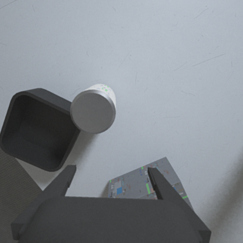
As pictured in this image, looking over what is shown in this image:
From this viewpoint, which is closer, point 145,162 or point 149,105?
point 149,105

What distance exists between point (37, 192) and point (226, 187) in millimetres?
1366

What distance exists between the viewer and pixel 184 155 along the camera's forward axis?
390 mm

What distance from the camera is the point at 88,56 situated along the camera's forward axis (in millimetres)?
319

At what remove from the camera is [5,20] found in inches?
11.60

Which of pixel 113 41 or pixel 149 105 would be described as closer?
pixel 113 41

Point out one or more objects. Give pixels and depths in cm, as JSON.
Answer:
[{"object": "bin", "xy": [39, 129], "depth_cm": 35.6}, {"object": "can", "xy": [94, 109], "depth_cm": 22.7}]

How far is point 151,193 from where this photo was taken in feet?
1.013

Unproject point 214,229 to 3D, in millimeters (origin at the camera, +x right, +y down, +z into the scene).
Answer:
(250, 292, 459)

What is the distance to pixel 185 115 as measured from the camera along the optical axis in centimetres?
36.2

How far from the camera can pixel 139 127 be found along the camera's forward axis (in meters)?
0.367

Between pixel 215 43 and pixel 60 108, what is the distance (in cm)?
31.6

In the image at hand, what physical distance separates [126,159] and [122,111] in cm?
11.9

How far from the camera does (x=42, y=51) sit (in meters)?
0.313

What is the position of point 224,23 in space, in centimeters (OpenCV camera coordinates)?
(18.9, -18.0, 31.4)

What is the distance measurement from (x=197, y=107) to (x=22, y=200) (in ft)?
5.092

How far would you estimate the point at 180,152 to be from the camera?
388 millimetres
